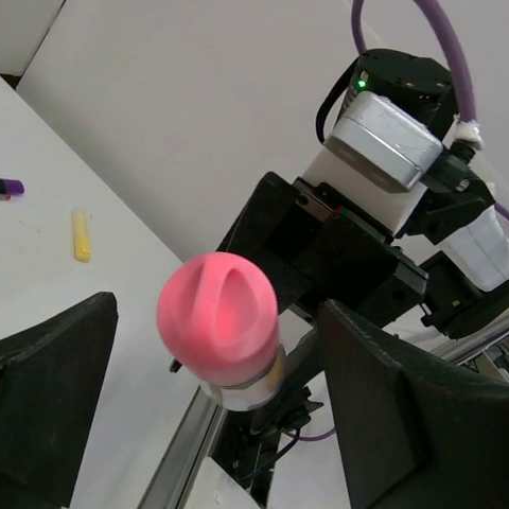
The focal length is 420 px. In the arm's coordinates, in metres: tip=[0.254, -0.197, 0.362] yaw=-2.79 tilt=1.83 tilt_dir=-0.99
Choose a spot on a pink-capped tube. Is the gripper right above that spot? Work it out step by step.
Pink-capped tube: pixel (217, 308)
Where the gripper would land: (214, 304)
Offset right in the image: about -0.004 m
Offset up in the image: about -0.013 m
Image right, in the arm's axes = (cos(yaw), sin(yaw)) = (cos(-2.79), sin(-2.79)) = (-0.939, -0.344)
Image up, in the arm's axes = (-sin(yaw), cos(yaw)) = (0.344, -0.939)
Move = offset right * image right + offset up * image up = -0.004 * (-0.939, -0.344) + (-0.013) * (0.344, -0.939) = (-0.001, 0.014) m
New position = tip + move = (0.254, -0.197) + (-0.001, 0.014) = (0.253, -0.183) m
Length of the move = sqrt((-0.001)^2 + 0.014^2) = 0.014 m
Lined up (within 0.02 m)? 0.014 < 0.02, so yes
